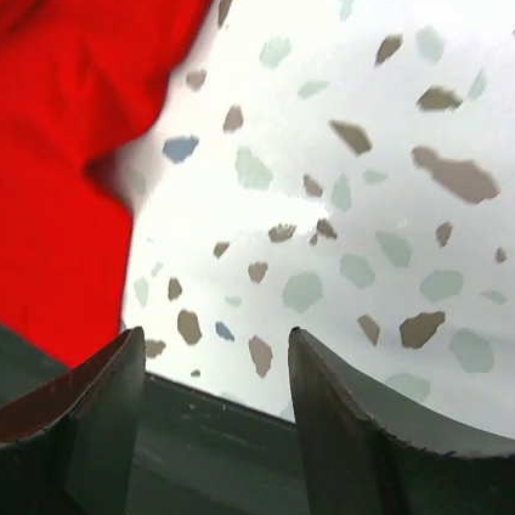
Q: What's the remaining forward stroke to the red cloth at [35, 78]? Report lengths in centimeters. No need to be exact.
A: The red cloth at [35, 78]: 15 cm.
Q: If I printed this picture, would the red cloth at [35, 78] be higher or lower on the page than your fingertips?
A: The red cloth at [35, 78] is higher in the picture.
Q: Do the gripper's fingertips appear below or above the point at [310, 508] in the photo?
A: In the photo, the gripper's fingertips are above the point at [310, 508].
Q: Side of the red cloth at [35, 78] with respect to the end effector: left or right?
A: It's left for the red cloth at [35, 78].
